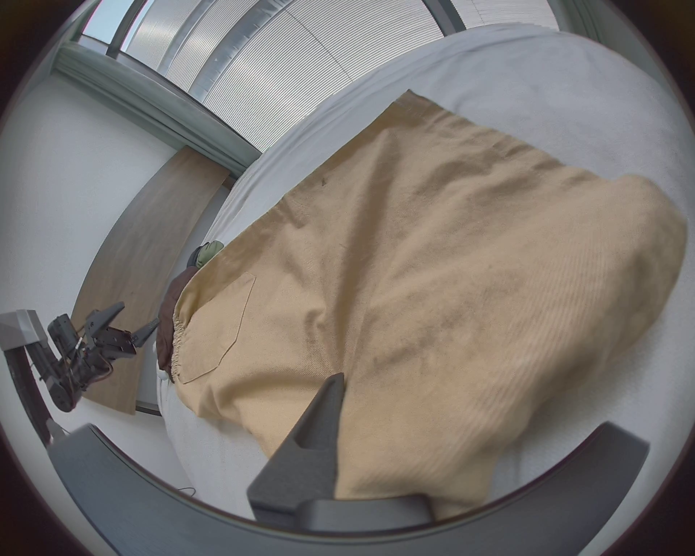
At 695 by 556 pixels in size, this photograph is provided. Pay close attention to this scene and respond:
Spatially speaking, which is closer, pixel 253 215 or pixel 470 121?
pixel 470 121

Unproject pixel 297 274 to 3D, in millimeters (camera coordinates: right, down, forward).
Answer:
(-48, -4, 179)

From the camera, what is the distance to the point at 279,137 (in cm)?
100.5

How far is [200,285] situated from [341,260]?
228 mm

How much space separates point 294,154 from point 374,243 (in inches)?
15.93

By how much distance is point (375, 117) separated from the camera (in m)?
0.231

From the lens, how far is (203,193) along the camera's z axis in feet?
3.035

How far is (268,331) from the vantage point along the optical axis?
0.157 meters

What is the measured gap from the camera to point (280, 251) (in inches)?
8.57

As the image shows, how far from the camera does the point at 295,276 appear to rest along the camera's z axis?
0.181 m

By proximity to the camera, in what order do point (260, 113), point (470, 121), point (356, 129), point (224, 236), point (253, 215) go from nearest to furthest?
1. point (470, 121)
2. point (356, 129)
3. point (253, 215)
4. point (224, 236)
5. point (260, 113)

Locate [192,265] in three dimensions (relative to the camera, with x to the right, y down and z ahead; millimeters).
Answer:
(-467, -39, 467)

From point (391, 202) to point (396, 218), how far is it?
0.057ft

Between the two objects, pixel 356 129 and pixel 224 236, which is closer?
pixel 356 129

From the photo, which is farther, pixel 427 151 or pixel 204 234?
pixel 204 234

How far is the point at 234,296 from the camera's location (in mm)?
232

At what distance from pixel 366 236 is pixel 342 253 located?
0.076 feet

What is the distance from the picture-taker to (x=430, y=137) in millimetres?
150

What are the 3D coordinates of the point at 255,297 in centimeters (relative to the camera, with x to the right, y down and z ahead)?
(-10.5, 2.2, 20.2)

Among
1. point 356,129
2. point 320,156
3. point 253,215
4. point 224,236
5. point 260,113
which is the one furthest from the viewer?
point 260,113

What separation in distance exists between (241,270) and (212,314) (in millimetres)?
92

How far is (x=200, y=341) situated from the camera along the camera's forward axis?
207 millimetres
